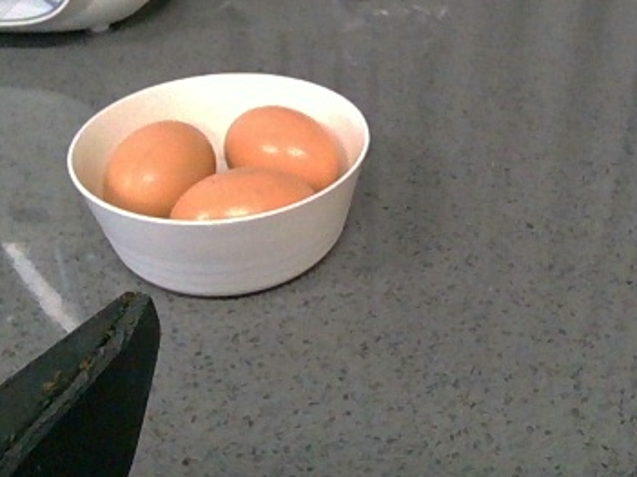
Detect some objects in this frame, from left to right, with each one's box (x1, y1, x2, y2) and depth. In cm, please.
1. white bowl: [67, 73, 370, 296], 25.7 cm
2. brown egg: [102, 120, 216, 218], 28.6 cm
3. brown egg: [171, 167, 314, 221], 26.7 cm
4. brown egg: [223, 105, 341, 190], 30.6 cm

